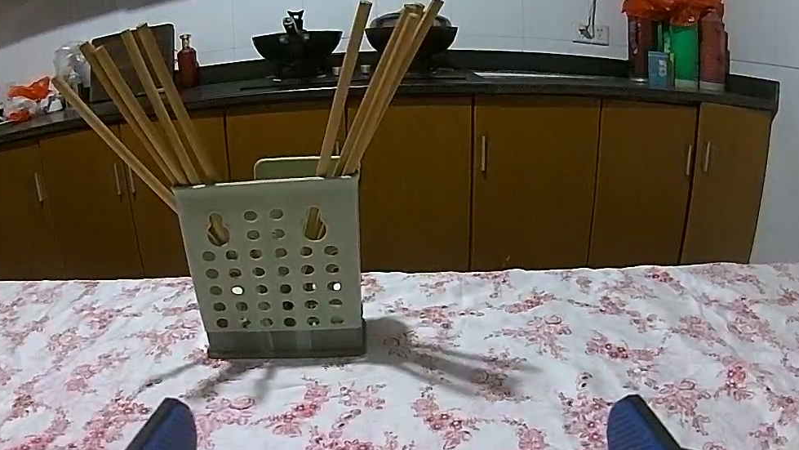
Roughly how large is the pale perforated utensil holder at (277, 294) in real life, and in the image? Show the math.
Actual span ≈ 15.9 cm
Edges: (264, 159), (273, 357)
Apparent span = √((273 − 264)² + (357 − 159)²) = 198 px
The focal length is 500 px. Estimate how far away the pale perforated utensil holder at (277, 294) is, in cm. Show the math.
Distance from the camera = focal length × actual span ÷ apparent span = 500 × 15.9 ÷ 198 = 40.2 cm
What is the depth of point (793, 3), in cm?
120.2
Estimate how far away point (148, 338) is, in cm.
41.1
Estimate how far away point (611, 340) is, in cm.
40.6
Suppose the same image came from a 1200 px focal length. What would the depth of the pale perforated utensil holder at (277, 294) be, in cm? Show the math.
Distance from the camera = focal length × actual span ÷ apparent span = 1200 × 15.9 ÷ 198 = 96.4 cm
